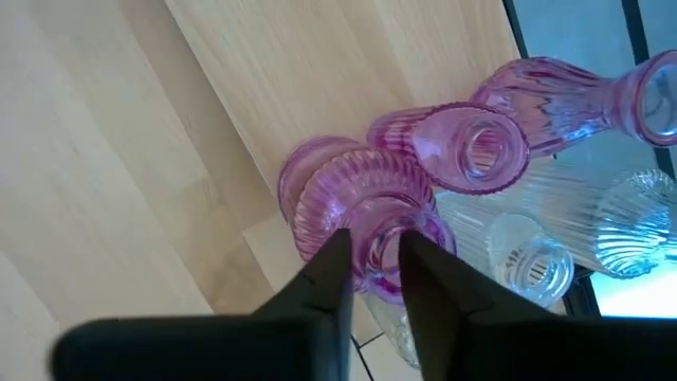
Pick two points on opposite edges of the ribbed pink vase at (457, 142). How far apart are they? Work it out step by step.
Real span ≈ 8.0 cm
Edge pixels: (396, 112), (521, 174)
Span in pixels = √((521 − 396)² + (174 − 112)²) = 140 px
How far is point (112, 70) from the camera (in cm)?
22.2
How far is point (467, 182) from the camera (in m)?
0.165
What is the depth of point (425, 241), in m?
0.095
